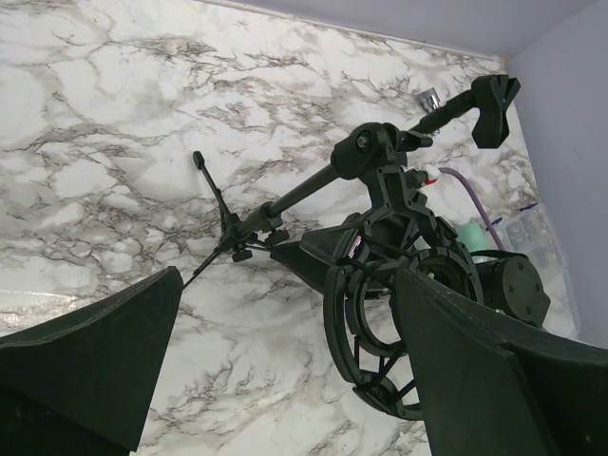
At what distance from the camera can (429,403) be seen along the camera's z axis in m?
0.111

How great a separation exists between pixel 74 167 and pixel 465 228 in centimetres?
55.7

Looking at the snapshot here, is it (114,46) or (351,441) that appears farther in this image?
(351,441)

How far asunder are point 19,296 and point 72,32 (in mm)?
296

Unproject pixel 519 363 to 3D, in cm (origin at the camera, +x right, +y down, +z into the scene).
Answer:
(3.8, 2.3, 6.6)

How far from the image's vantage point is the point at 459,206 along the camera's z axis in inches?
26.01

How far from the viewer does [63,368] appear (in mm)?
77

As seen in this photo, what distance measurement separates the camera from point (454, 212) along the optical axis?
0.652 meters

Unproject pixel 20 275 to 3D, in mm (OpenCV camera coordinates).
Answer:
(-273, 41, 351)

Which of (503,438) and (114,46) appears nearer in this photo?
(503,438)

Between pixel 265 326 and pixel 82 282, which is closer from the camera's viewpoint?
pixel 82 282

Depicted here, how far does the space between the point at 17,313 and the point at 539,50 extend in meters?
1.009

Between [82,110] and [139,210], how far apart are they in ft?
0.412

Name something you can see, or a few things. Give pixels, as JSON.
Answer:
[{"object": "ring", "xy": [333, 326]}]

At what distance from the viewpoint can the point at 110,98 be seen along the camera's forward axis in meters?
0.423

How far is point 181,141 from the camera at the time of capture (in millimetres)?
451

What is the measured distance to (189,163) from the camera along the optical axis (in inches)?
17.70

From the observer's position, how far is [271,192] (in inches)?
19.43
